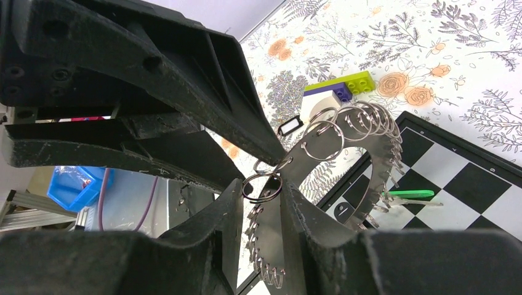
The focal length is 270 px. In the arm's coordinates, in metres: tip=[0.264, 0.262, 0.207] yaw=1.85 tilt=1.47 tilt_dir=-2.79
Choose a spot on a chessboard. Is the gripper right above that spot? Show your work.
Chessboard: at (473, 180)
Going straight down, the gripper lands at: (268, 186)
Offset right in the image ≈ 0.105 m
Offset up in the image ≈ 0.042 m
Image right, in the arm's axes = (cos(yaw), sin(yaw)) = (cos(1.85), sin(1.85)) = (-0.276, 0.961)
Image up, in the arm's axes = (-sin(yaw), cos(yaw)) = (-0.961, -0.276)
Move = offset right × image right + offset up × image up = 0.105 × (-0.276, 0.961) + 0.042 × (-0.961, -0.276) = (-0.069, 0.089) m
New position = tip + move = (0.264, 0.262) + (-0.069, 0.089) = (0.195, 0.351) m
Distance to move = √((-0.069)² + 0.089²) = 0.113 m
Lined up (within 0.02 m)? 0.113 ≥ 0.02, so no
